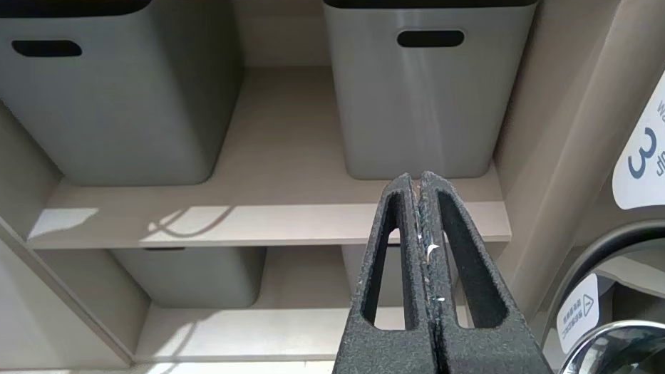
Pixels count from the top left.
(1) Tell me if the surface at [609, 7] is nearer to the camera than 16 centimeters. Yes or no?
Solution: no
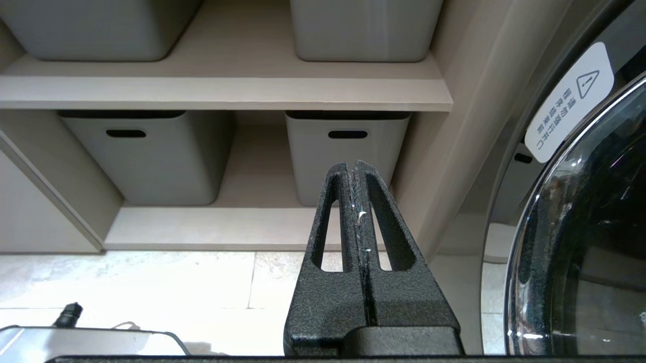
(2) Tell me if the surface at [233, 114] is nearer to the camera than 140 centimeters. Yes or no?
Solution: yes
